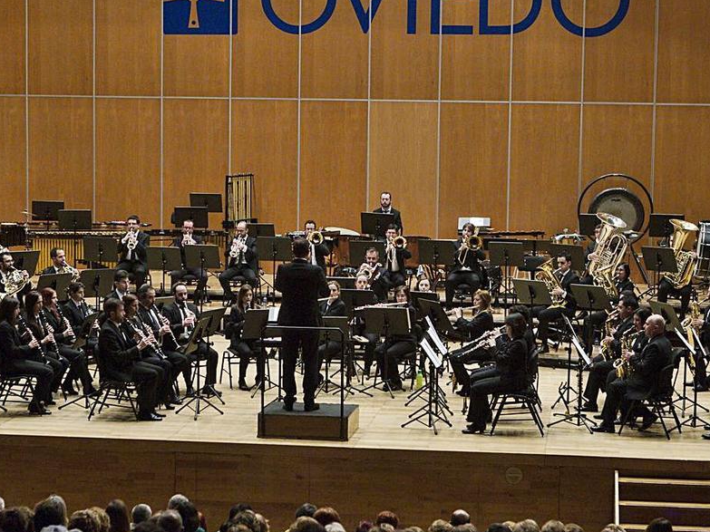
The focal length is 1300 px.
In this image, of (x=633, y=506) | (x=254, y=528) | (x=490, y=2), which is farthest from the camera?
(x=490, y=2)

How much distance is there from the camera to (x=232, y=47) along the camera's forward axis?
73.5 ft

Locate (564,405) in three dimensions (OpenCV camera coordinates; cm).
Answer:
(218, 146, 1348)

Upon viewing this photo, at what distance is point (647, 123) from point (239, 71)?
7035mm

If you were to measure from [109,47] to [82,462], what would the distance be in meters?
12.3

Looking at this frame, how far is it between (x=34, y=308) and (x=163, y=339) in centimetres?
133

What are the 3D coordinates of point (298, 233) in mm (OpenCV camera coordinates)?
(-853, -496, 19746)

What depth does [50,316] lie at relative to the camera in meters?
13.6

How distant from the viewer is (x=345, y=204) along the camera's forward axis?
2247 centimetres

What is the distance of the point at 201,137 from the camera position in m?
22.6

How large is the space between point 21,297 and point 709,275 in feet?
32.3

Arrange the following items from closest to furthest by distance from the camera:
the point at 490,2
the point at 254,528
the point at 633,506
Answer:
the point at 254,528 < the point at 633,506 < the point at 490,2

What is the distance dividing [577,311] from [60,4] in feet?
36.3

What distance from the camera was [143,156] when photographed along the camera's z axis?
74.5 feet

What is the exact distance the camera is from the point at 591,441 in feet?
38.9

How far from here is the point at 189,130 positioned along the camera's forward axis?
22.6 metres

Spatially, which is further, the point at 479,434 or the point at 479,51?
the point at 479,51

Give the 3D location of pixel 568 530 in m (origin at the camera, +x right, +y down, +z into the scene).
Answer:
(1.24, 1.54, 7.51)

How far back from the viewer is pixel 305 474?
1155 centimetres

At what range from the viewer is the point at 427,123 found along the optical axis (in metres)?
22.2

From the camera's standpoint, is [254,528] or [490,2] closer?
[254,528]

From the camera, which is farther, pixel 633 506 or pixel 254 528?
pixel 633 506

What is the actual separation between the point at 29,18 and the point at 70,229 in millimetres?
4499
